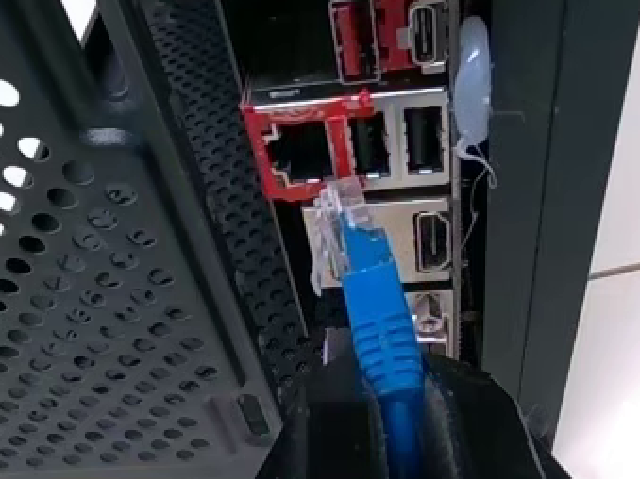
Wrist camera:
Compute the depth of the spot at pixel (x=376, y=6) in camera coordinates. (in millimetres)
109 mm
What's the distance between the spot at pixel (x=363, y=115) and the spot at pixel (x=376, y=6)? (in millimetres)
18 mm
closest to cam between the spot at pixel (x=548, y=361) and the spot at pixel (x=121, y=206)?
the spot at pixel (x=121, y=206)
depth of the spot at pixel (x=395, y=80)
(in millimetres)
120 mm
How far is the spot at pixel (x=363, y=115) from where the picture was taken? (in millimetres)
121 mm
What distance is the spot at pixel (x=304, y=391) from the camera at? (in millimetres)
76 mm
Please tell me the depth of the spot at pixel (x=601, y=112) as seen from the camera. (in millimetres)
118 mm
